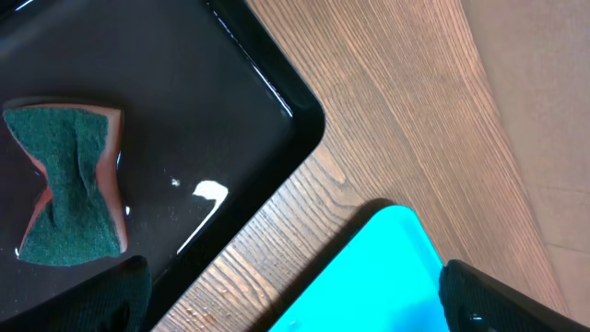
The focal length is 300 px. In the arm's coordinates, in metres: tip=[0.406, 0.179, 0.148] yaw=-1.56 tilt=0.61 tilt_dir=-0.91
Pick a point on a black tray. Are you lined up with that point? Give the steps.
Black tray: at (212, 121)
Where the gripper would land if lowered straight down: (197, 192)
Error right in the picture ~ 0.012 m
Error up in the picture ~ 0.054 m
Picture right, in the arm's axes = (cos(yaw), sin(yaw)) = (cos(-1.56), sin(-1.56)) = (0.011, -1.000)
Picture up, in the arm's axes = (-sin(yaw), cos(yaw)) = (1.000, 0.011)
Move = error right * picture right + error up * picture up = 0.012 * (0.011, -1.000) + 0.054 * (1.000, 0.011) = (0.054, -0.011) m
New position = tip + move = (0.406, 0.179) + (0.054, -0.011) = (0.460, 0.168) m
Length of the move = sqrt(0.054**2 + (-0.011)**2) = 0.055 m
Lined up (within 0.02 m)? 0.055 >= 0.02, so no
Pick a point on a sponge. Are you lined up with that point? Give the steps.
Sponge: at (68, 195)
Where the gripper would land if lowered straight down: (197, 192)
Error right in the picture ~ -0.075 m
Error up in the picture ~ 0.010 m
Picture right, in the arm's axes = (cos(yaw), sin(yaw)) = (cos(-1.56), sin(-1.56)) = (0.011, -1.000)
Picture up, in the arm's axes = (-sin(yaw), cos(yaw)) = (1.000, 0.011)
Move = error right * picture right + error up * picture up = -0.075 * (0.011, -1.000) + 0.010 * (1.000, 0.011) = (0.009, 0.075) m
New position = tip + move = (0.406, 0.179) + (0.009, 0.075) = (0.415, 0.254) m
Length of the move = sqrt(0.009**2 + 0.075**2) = 0.076 m
Lined up (within 0.02 m)? 0.076 >= 0.02, so no
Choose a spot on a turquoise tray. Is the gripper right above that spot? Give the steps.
Turquoise tray: at (387, 268)
Where the gripper would land if lowered straight down: (197, 192)
Error right in the picture ~ 0.207 m
Error up in the picture ~ -0.106 m
Picture right, in the arm's axes = (cos(yaw), sin(yaw)) = (cos(-1.56), sin(-1.56)) = (0.011, -1.000)
Picture up, in the arm's axes = (-sin(yaw), cos(yaw)) = (1.000, 0.011)
Move = error right * picture right + error up * picture up = 0.207 * (0.011, -1.000) + (-0.106) * (1.000, 0.011) = (-0.104, -0.208) m
New position = tip + move = (0.406, 0.179) + (-0.104, -0.208) = (0.302, -0.029) m
Length of the move = sqrt((-0.104)**2 + (-0.208)**2) = 0.233 m
Lined up (within 0.02 m)? 0.233 >= 0.02, so no
